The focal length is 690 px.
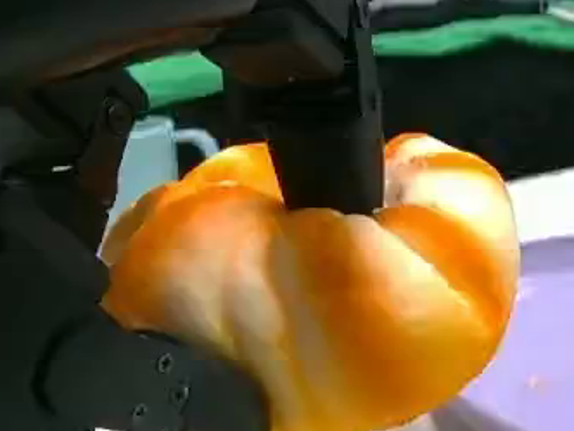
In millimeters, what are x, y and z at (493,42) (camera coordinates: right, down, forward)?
(241, -203, 795)

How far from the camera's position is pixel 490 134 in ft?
2.65

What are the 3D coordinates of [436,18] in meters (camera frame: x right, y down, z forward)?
(0.278, -0.369, 1.266)

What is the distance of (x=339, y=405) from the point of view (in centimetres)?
13.3

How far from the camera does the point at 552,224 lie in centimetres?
44.6

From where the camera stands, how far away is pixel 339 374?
0.13m

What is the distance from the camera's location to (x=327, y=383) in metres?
0.13

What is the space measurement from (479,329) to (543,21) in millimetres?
829

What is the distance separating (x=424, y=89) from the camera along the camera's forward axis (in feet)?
2.61

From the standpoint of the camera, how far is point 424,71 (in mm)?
794

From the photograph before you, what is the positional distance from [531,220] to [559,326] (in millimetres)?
176

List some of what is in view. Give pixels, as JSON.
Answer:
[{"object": "bread", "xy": [313, 289]}]

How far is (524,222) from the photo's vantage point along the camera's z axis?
456mm
